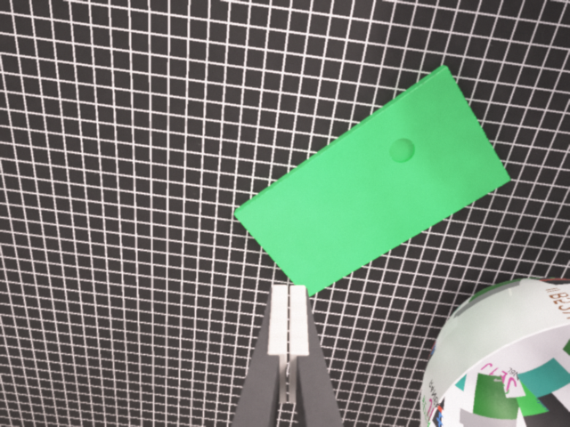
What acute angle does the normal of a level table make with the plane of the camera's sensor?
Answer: 65 degrees
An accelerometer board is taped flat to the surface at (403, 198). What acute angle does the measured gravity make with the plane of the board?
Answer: 90 degrees
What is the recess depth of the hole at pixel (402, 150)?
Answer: 0.3 centimeters
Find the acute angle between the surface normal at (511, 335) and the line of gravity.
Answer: 86 degrees
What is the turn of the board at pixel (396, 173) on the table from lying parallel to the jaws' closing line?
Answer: 37 degrees
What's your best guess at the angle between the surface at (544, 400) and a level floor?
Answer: 56 degrees
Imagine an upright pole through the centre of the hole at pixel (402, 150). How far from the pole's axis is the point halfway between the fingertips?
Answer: 7.8 centimeters
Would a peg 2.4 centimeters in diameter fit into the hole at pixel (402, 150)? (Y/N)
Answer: N
